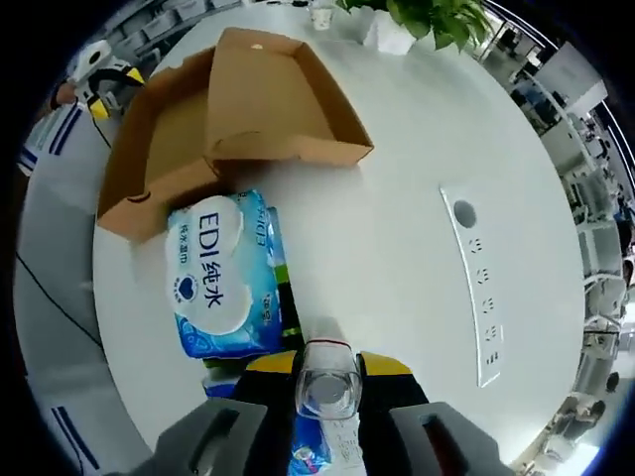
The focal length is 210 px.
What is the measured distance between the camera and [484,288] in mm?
224

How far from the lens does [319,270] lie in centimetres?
21.0

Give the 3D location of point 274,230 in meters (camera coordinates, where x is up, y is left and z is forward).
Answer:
(0.026, 0.055, 0.208)

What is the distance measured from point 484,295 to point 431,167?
7.47 inches

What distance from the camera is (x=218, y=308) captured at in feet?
0.430

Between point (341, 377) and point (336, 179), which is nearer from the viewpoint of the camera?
point (341, 377)

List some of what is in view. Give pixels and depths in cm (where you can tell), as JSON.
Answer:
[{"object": "clear-and-blue soft packet", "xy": [327, 389]}, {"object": "box", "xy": [223, 109], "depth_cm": 14.6}, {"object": "blue wet-wipe pack", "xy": [220, 280], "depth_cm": 13.6}, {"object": "socket panel", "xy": [478, 288], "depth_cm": 22.3}]

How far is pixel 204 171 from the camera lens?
14.0 cm

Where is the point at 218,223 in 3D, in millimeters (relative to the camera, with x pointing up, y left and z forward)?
(25, 85, 146)

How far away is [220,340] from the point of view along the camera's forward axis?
0.449 feet

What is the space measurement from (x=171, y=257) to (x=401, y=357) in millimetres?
244

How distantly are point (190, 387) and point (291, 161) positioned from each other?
0.989ft

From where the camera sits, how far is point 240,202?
16.0cm

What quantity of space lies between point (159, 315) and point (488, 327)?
0.428 metres

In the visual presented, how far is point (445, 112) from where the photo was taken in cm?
27.5

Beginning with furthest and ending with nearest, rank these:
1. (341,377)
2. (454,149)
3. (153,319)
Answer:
1. (454,149)
2. (153,319)
3. (341,377)

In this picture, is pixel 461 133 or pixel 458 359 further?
pixel 461 133

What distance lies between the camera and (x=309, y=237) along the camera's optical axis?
0.215 m
